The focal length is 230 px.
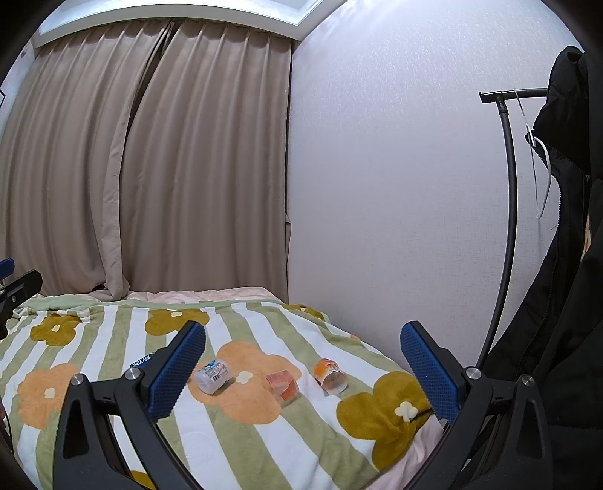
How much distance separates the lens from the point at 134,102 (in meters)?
0.792

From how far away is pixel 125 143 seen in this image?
0.804m

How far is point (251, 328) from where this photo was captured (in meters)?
0.670

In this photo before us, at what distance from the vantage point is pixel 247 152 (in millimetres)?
1069

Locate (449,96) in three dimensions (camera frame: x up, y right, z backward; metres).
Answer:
(0.381, 0.356, -0.371)

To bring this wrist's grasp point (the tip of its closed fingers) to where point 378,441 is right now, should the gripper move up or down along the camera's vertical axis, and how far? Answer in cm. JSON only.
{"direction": "down", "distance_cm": 28.5}

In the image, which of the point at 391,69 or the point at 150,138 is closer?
the point at 391,69

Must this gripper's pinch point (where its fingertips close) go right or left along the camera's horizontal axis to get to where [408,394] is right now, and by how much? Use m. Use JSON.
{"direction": "right", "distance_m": 0.206}

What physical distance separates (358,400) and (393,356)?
299 mm

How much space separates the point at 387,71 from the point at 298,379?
89.9cm

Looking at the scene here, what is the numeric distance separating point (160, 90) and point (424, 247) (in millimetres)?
1479

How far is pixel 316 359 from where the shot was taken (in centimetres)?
55.1

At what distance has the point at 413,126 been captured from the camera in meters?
0.492

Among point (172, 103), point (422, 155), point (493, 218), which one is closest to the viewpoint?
point (493, 218)

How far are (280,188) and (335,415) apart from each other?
1.024 metres

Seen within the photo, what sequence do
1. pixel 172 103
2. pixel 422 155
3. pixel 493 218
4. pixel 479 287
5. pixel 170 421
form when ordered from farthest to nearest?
pixel 172 103, pixel 422 155, pixel 479 287, pixel 493 218, pixel 170 421

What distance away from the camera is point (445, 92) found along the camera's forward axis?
0.378 metres

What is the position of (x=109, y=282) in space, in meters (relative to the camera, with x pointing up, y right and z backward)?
(-0.125, -0.829, -0.715)

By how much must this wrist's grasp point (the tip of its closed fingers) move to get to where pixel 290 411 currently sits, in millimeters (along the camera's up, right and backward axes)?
(-264, -25, -234)

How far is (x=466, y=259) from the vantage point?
42.3 centimetres

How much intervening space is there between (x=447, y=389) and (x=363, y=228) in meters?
0.682

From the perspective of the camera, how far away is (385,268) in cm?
65.3

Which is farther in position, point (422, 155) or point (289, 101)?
point (289, 101)

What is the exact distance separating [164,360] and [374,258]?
67.3cm

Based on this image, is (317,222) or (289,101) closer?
(317,222)

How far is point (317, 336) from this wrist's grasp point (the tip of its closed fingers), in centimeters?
57.2

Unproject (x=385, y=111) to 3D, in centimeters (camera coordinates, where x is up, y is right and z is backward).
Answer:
(42.6, 24.8, -56.4)
